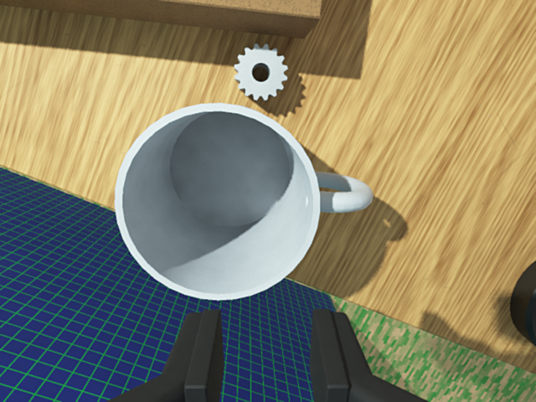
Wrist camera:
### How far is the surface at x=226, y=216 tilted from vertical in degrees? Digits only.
90

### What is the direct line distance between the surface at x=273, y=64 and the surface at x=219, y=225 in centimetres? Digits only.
11.4

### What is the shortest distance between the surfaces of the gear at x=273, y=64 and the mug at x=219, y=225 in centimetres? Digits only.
0.6

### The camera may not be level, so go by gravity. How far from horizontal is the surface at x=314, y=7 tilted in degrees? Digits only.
0

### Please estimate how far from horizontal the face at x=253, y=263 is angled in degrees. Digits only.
90

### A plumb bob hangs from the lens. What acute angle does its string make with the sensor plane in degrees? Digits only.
75

